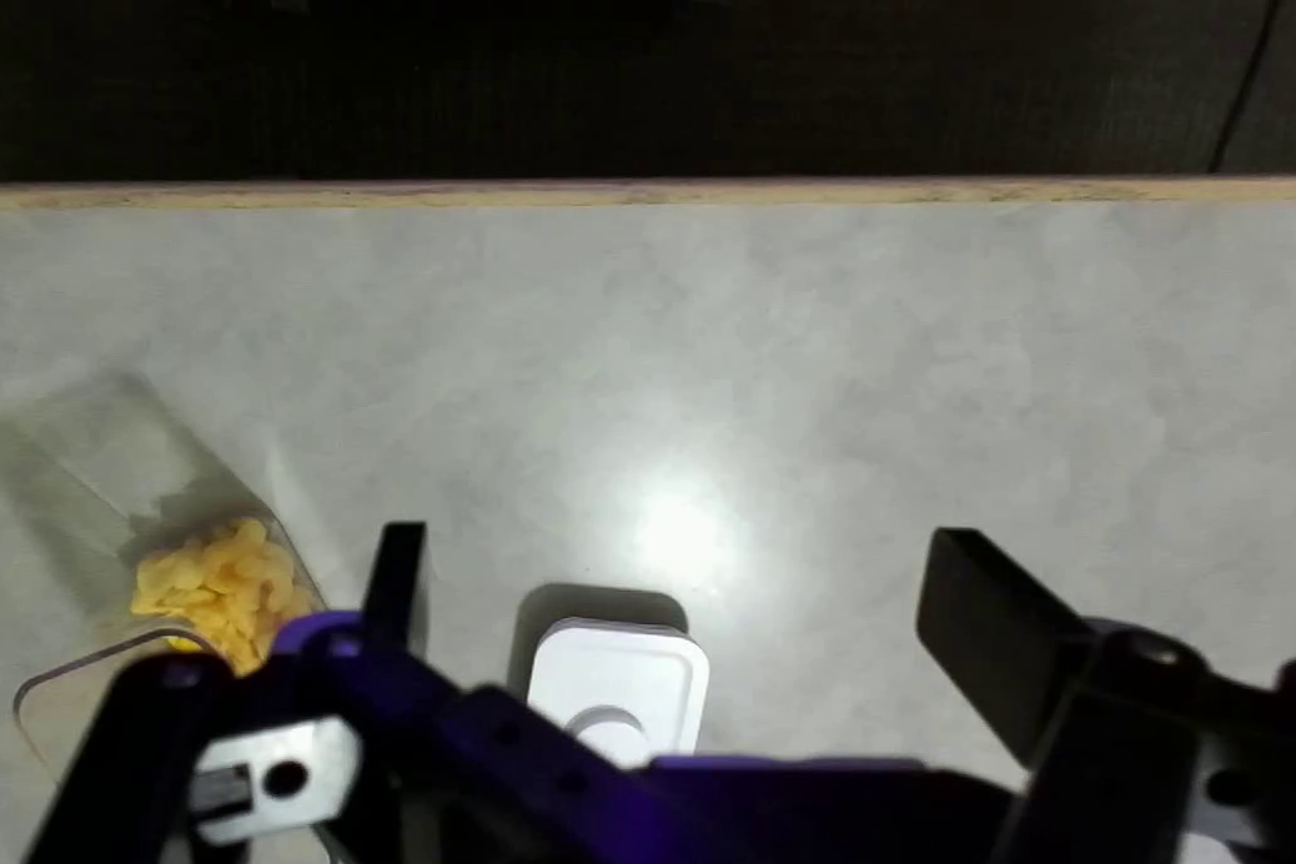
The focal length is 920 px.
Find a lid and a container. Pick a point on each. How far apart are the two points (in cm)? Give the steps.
Lid: at (643, 668), depth ≈ 54.7 cm
Container: at (89, 656), depth ≈ 55.0 cm
Gap across the image ≈ 33.2 cm
Depth gap = 55.0 - 54.7 = 0.3 cm
Distance = √(gap across the image² + depth gap²) = √(33.2² + 0.3²) = 33.2 cm
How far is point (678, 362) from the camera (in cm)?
52.1
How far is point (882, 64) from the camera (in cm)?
122.9
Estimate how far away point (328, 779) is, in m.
0.115
